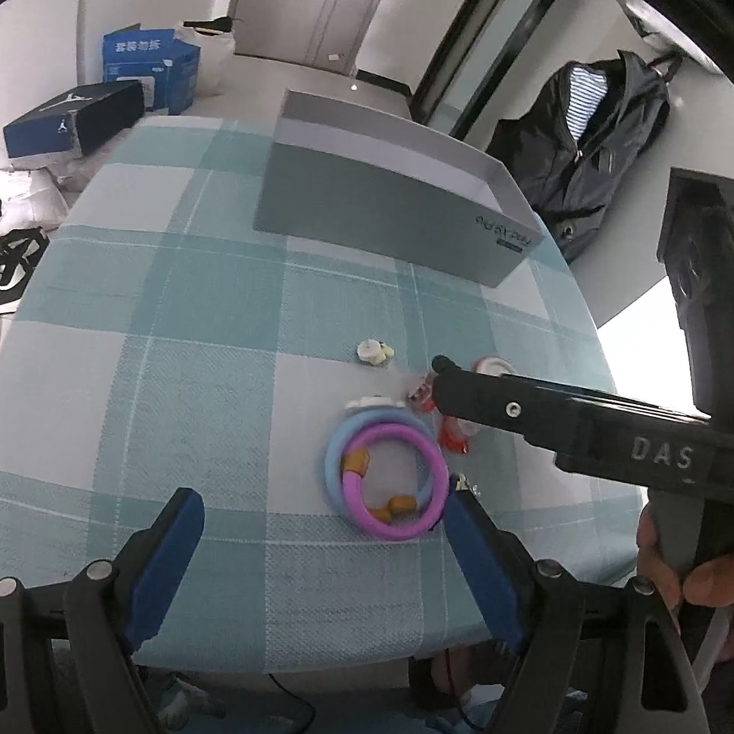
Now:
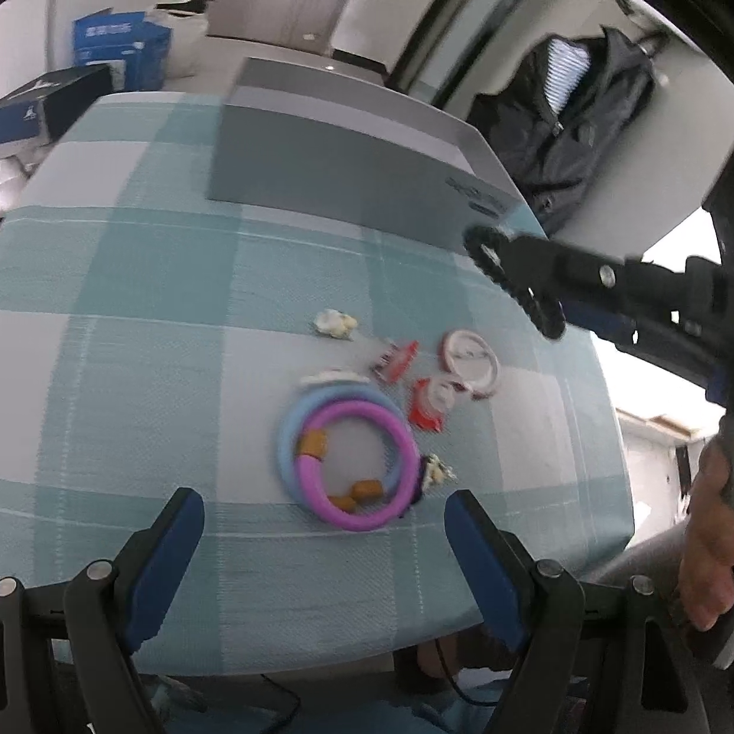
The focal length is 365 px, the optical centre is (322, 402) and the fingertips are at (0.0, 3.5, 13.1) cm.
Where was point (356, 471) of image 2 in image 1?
[393, 487]
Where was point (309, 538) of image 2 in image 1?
[348, 546]
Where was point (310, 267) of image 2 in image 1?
[351, 298]
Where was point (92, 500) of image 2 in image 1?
[146, 507]
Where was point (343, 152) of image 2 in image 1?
[383, 191]
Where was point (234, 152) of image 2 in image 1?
[282, 188]
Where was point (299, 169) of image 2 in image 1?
[341, 205]
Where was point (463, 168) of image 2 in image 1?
[491, 206]
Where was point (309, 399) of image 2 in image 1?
[351, 421]
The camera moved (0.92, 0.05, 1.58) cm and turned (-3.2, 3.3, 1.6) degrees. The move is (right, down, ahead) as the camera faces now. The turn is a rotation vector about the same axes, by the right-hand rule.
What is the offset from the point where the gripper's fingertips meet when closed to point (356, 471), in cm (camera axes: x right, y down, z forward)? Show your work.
Match in image 1: (393, 487)
Lens distortion: too large to triangulate
Depth by eye ≈ 15.1 cm
Right of the camera = (x − centre x) × depth / focal length = (356 − 322) × 15.1 / 365 = 1.4 cm
Down from the camera = (y − centre y) × depth / focal length = (471 − 402) × 15.1 / 365 = 2.9 cm
From the fingertips = (right, down, depth) − fingertips = (1.4, 2.9, 15.1) − (0.0, 3.5, 13.1) = (1.4, -0.6, 2.0) cm
Would closing now pinch that exact spot? no
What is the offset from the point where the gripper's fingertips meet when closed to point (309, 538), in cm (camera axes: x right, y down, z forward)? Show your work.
Match in image 1: (348, 546)
Lens distortion: too large to triangulate
Depth by eye ≈ 13.5 cm
Right of the camera ≈ -0.5 cm
Down from the camera ≈ 5.3 cm
From the fingertips = (right, down, depth) − fingertips = (-0.5, 5.3, 13.5) − (0.0, 3.5, 13.1) = (-0.5, 1.8, 0.4) cm
Would closing now pinch that exact spot? no
